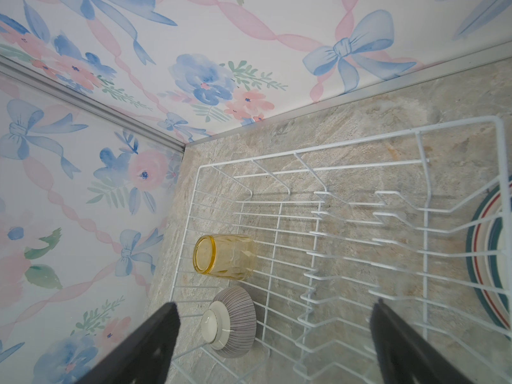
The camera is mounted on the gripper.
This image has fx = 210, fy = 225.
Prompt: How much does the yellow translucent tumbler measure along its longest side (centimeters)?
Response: 11

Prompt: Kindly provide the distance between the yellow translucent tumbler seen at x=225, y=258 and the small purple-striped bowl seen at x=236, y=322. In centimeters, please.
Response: 10

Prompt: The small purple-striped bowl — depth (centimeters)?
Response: 36

